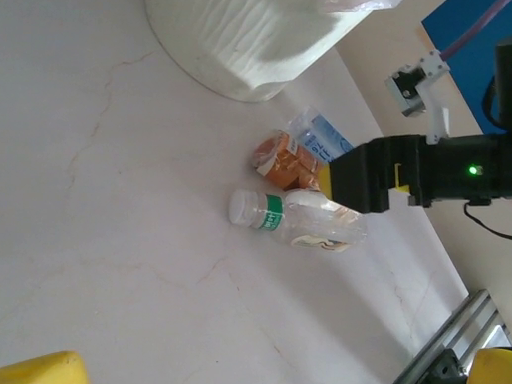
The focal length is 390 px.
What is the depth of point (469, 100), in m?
0.68
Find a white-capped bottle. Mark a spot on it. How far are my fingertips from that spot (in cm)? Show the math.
Where the fingertips would meet: at (277, 370), depth ≈ 9.4 cm
White-capped bottle: at (304, 219), depth ≈ 44.4 cm
Forward = object depth − fingertip depth = 44.4 − 9.4 = 35.0 cm
Right of the fingertips ≈ 3.7 cm
Down from the fingertips ≈ -4.0 cm
Total distance = √(forward² + right² + down²) = √(35.0² + 3.7² + (-4.0)²) = 35.4 cm
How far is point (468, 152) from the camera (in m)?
0.30
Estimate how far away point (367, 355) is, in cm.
48.2
